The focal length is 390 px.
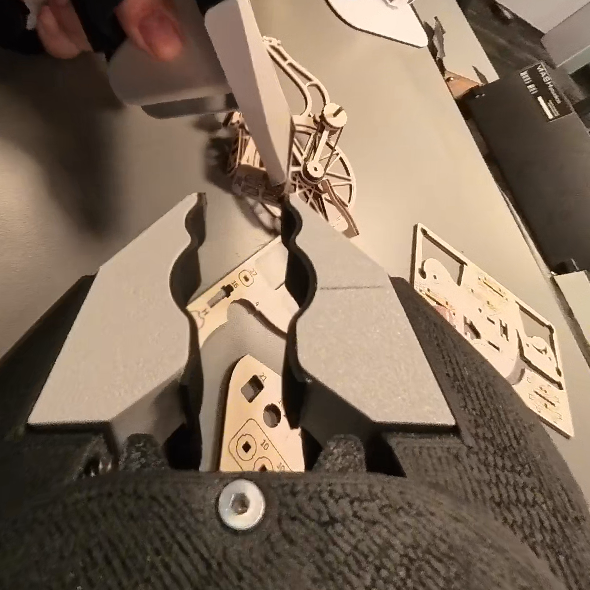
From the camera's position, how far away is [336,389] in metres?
0.07

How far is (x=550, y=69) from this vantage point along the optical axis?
13.265ft

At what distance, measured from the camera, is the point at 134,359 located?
0.07 meters

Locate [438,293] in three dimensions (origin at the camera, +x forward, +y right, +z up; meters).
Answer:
(0.285, 0.093, 0.006)

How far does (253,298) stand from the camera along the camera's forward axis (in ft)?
0.63

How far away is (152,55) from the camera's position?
0.401 feet

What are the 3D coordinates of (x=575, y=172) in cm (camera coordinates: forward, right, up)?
(47.7, 31.2, 14.7)

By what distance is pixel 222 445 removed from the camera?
16.2cm

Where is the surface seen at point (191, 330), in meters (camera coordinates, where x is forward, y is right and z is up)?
(0.080, -0.022, -0.006)

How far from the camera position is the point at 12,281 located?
130 millimetres

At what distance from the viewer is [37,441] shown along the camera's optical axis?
0.200ft

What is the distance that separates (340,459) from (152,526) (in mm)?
28

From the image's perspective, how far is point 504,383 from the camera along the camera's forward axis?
79 mm
